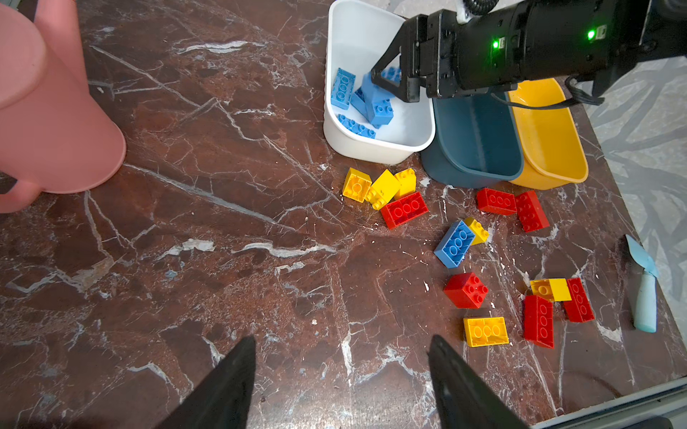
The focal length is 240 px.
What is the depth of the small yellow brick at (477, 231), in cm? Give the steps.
Real size: about 3.8 cm
Opposite edges: (473, 218), (481, 243)
Apparent size = sqrt((481 - 473)^2 + (243 - 218)^2) = 26 px
Distance = focal length * real size / apparent size = 240 * 3.8 / 26 = 35.1 cm
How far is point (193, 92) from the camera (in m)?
0.32
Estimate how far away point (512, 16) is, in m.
0.19
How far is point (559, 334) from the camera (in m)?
0.39
